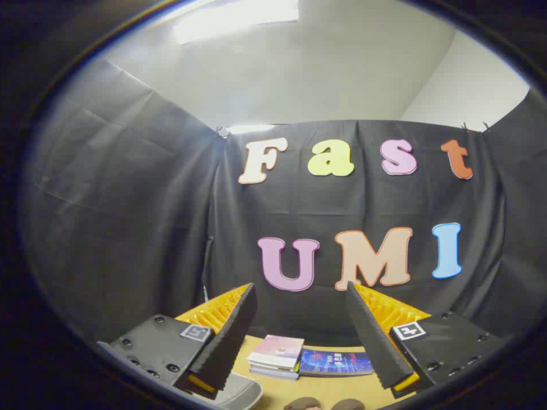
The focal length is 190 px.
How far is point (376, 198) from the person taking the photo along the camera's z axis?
2.516 ft

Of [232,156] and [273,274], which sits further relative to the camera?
[232,156]

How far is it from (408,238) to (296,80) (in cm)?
190.1

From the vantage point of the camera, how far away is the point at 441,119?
901 mm

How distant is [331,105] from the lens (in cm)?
177.4

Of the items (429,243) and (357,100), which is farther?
(357,100)

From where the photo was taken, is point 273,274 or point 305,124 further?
point 305,124

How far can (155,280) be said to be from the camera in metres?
0.667

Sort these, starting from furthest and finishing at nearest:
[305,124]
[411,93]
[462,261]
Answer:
1. [411,93]
2. [305,124]
3. [462,261]

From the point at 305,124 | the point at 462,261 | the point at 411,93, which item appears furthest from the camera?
the point at 411,93

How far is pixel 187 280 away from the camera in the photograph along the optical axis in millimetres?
841

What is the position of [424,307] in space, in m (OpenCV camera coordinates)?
(0.672, 0.551, 0.519)

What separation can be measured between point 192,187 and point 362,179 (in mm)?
880

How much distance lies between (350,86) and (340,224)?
173.8cm

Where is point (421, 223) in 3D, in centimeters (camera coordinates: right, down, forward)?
(67.1, 9.3, 65.8)

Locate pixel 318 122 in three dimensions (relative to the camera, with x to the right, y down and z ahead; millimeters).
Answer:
(251, -580, 1005)

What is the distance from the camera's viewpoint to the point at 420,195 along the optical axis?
695mm

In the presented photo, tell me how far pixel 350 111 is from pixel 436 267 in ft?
6.675

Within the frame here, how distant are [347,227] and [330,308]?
18.13 inches

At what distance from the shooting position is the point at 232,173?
108.4cm

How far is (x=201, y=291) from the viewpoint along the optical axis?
0.905 m

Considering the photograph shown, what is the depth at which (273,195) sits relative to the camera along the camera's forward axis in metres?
0.960

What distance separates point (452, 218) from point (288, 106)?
202.3cm
